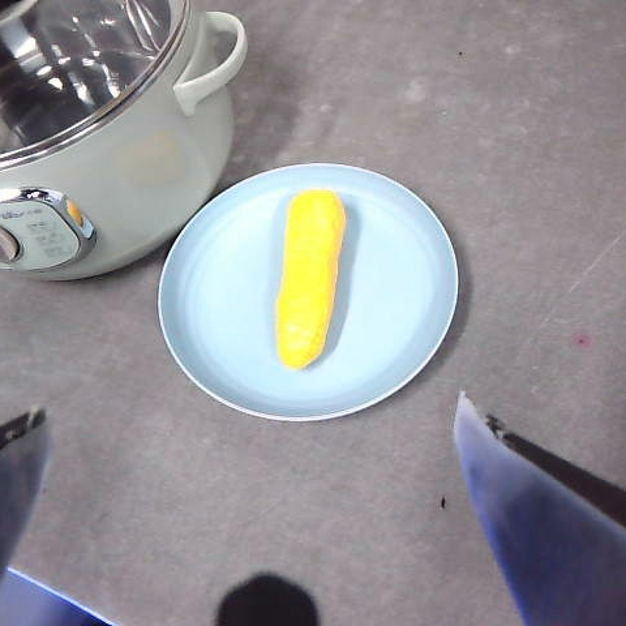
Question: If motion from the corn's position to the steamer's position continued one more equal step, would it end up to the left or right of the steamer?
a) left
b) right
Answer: a

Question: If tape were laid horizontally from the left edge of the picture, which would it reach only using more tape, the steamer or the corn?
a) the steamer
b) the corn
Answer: b

